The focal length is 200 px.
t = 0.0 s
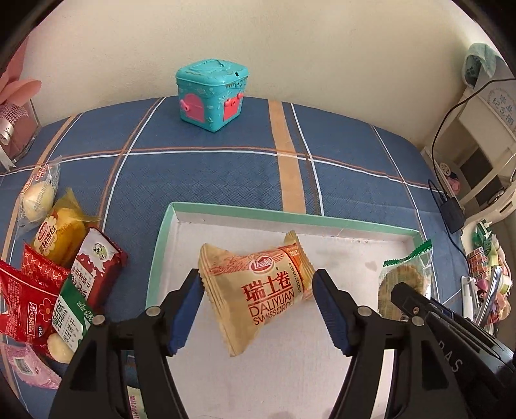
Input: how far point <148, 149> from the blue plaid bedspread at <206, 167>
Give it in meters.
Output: 0.086 metres
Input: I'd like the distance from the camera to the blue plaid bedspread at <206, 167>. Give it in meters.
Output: 0.207 metres
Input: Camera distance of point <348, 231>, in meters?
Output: 0.189 metres
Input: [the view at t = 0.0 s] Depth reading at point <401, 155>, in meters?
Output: 0.325 metres
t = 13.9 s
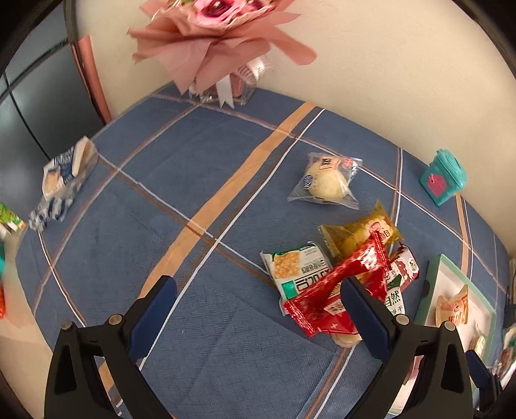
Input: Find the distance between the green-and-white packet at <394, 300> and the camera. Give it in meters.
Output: 0.155 metres
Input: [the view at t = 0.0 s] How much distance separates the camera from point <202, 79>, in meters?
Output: 0.175 metres
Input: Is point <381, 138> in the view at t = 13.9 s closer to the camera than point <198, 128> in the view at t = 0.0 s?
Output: no
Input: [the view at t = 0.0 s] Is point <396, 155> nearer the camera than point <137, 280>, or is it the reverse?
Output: point <137, 280>
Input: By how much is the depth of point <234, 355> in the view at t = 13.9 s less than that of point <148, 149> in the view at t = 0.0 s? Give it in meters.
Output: 0.043 metres
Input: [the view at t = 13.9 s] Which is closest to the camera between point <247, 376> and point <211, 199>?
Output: point <247, 376>
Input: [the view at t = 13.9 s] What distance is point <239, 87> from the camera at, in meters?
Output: 0.341 metres
